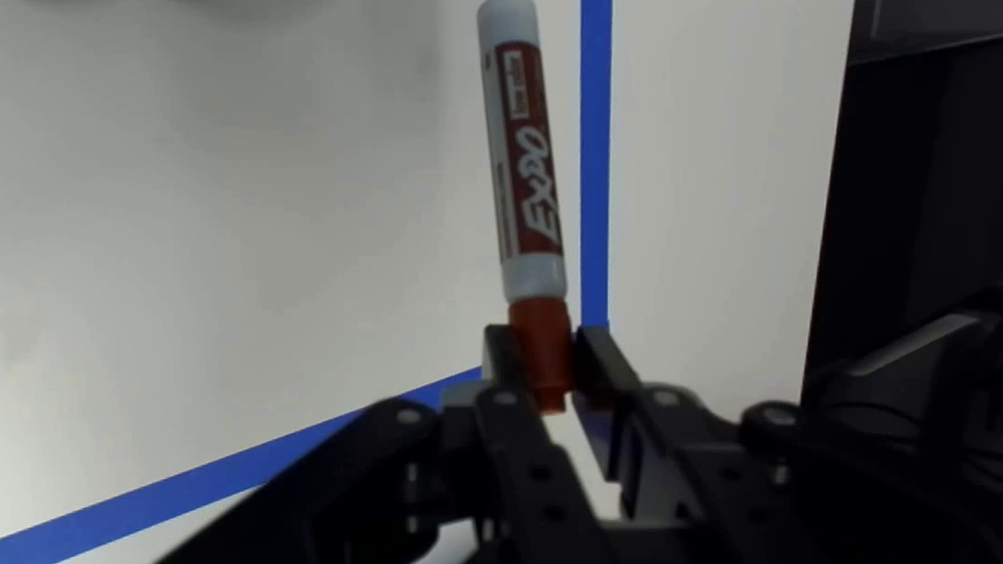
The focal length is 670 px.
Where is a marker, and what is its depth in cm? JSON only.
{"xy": [520, 158], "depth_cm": 18.0}
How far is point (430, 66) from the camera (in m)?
0.33
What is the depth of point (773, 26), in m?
0.43
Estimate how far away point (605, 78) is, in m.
0.38
